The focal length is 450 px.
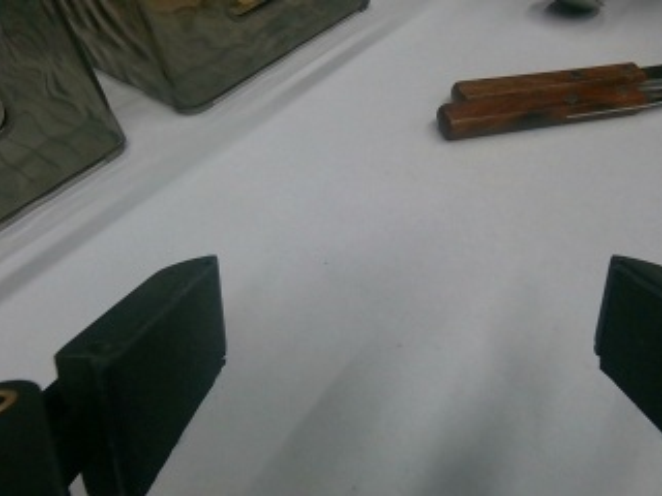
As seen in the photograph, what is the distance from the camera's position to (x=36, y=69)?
0.532 ft

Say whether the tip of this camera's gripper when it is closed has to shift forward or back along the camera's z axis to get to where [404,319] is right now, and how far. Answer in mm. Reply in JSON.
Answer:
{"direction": "forward", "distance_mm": 30}

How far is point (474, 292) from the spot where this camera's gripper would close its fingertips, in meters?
0.045

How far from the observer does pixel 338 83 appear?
0.227 m

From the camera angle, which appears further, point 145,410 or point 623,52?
point 623,52

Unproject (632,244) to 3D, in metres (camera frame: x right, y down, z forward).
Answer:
(0.110, -0.001, 0.155)

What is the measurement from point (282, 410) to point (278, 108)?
14.3cm

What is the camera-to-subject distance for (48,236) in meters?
0.172

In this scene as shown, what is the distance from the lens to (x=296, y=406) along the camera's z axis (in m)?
0.127

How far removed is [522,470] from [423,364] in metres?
0.038

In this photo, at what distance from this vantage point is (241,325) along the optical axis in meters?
0.144

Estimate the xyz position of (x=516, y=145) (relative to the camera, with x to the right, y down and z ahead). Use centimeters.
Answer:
(8.2, -4.5, 19.1)

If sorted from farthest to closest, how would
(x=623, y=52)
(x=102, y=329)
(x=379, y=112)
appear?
(x=623, y=52)
(x=379, y=112)
(x=102, y=329)

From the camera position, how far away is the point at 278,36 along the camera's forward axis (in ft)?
0.761

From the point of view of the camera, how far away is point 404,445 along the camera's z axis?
0.118 m

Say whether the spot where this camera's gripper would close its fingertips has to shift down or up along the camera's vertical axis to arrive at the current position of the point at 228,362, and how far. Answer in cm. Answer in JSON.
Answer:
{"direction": "down", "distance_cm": 2.7}

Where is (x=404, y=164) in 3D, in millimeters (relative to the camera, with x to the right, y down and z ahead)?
(31, -35, 187)

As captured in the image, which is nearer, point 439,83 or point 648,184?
point 648,184

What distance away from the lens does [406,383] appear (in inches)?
5.07

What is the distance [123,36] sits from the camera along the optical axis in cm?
20.1

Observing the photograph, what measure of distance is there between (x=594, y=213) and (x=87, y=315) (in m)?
0.183

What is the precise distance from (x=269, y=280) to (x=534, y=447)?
9.5 centimetres

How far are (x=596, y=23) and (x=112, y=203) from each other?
282mm

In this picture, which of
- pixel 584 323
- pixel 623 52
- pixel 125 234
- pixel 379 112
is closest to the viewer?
pixel 584 323

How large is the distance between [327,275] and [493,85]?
0.123 m

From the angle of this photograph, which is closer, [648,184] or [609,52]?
[648,184]

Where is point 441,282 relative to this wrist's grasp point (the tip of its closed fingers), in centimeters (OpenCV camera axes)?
(1.8, 0.4, 3.7)
